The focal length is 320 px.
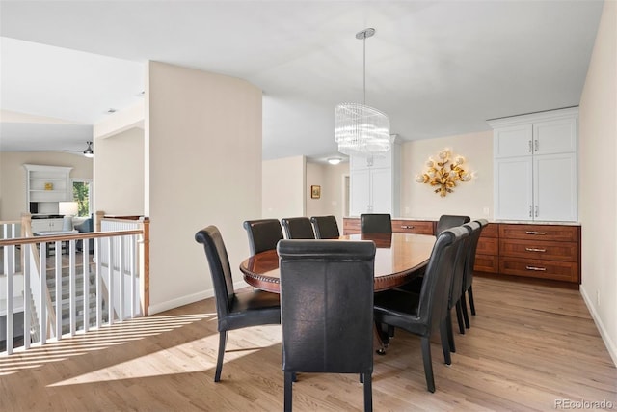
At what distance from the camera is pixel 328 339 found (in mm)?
1479

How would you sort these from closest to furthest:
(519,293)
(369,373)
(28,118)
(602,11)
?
(369,373)
(602,11)
(519,293)
(28,118)

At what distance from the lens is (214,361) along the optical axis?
85.7 inches

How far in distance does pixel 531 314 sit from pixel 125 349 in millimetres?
3531

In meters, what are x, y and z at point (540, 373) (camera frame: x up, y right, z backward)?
(-1.03, 1.42, -1.99)

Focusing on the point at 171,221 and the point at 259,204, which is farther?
the point at 259,204

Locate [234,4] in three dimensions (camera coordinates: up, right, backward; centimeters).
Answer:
(137, -50, -220)

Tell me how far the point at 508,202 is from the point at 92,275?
6412 millimetres

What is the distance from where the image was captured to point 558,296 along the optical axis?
12.1 ft

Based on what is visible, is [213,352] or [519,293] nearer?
[213,352]

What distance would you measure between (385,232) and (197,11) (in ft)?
10.4

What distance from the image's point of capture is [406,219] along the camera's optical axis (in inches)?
218

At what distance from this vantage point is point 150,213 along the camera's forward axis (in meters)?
3.08

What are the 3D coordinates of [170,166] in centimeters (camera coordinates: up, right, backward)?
(39, -137, -321)

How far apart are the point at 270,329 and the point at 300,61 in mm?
2430

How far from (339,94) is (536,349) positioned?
3.12 metres

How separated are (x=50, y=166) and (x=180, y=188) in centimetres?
677

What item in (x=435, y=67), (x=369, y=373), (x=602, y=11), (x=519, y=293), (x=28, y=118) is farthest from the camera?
(x=28, y=118)

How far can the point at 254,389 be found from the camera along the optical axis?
72.6 inches

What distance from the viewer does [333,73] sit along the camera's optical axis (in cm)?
331

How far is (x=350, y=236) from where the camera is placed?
11.1 ft

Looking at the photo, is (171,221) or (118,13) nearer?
(118,13)

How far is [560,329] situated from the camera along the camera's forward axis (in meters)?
2.69
